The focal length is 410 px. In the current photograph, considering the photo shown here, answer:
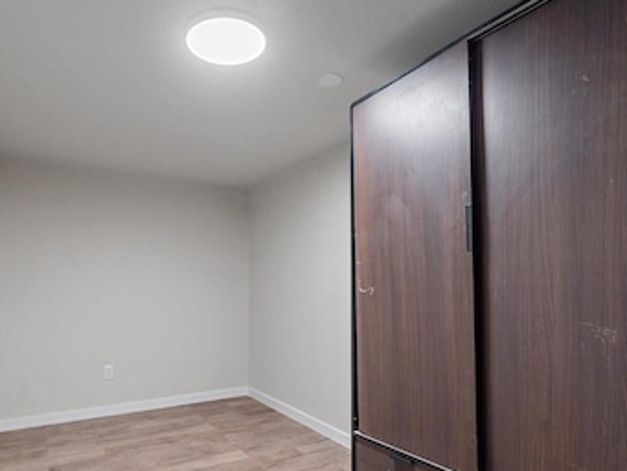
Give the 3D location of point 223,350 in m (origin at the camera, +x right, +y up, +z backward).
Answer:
(-1.02, -1.29, -4.21)

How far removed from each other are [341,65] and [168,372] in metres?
3.22

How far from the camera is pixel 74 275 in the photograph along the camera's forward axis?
137 inches

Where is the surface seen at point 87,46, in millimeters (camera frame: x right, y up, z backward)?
(-1035, 823, -1865)

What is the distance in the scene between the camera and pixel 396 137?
1.91m

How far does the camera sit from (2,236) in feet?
10.5

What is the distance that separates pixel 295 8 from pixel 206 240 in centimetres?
289

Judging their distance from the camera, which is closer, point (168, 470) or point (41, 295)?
point (168, 470)

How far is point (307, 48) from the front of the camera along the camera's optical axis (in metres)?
2.03

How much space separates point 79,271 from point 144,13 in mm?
2632

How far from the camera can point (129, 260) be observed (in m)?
3.77

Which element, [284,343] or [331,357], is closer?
[331,357]

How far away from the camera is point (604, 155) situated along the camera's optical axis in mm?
1290

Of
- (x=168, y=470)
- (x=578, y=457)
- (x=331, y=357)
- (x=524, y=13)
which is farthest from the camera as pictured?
(x=331, y=357)

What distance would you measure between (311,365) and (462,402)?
206 cm

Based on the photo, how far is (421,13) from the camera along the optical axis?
184 centimetres

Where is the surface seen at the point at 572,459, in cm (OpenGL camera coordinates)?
(77, -69, -123)

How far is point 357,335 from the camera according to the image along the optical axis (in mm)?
2001

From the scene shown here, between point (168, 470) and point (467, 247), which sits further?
point (168, 470)

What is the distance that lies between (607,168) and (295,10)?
1.24 meters

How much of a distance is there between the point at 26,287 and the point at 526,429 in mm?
3725

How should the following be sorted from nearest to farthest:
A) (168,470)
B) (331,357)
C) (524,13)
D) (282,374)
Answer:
1. (524,13)
2. (168,470)
3. (331,357)
4. (282,374)

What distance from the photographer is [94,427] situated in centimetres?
312
